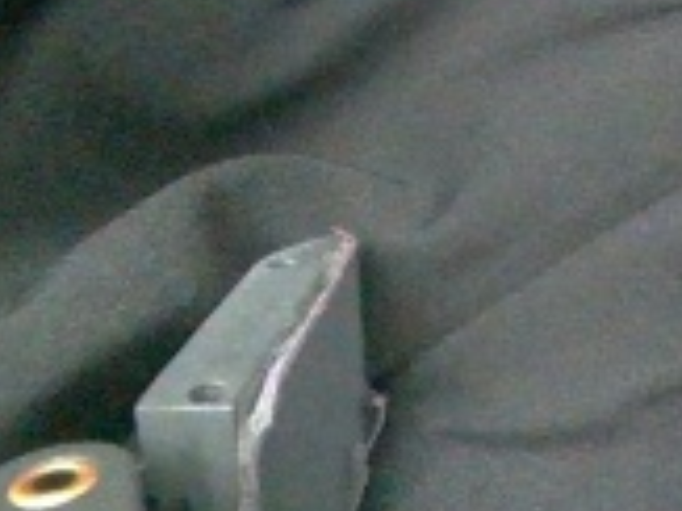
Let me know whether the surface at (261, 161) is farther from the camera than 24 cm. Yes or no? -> no
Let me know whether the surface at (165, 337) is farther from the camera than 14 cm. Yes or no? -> no
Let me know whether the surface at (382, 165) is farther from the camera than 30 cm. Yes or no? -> no
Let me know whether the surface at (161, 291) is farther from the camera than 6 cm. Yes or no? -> yes
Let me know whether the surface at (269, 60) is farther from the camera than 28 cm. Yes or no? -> no
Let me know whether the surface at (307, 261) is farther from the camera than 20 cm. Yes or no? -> no
